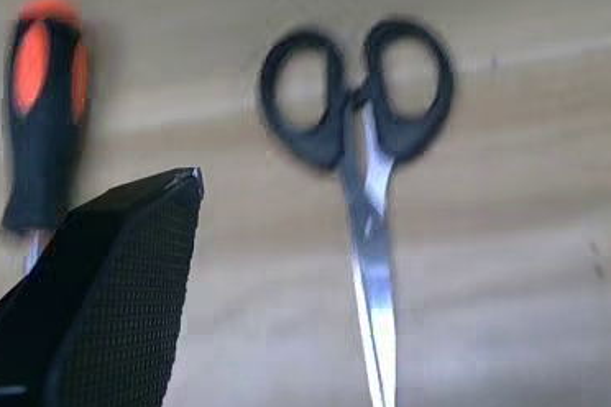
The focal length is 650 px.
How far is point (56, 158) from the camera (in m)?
0.218
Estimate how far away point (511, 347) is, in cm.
19.0
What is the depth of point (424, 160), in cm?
21.8
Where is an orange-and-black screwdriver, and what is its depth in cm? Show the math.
Location: (45, 117)
Edge pixels: (5, 119), (85, 121)
Apparent span = √((85 − 5)² + (121 − 119)²) = 80 px
True span ≈ 2.6 cm
Depth = focal length × true span ÷ apparent span = 650 × 2.6 ÷ 80 = 21.1 cm
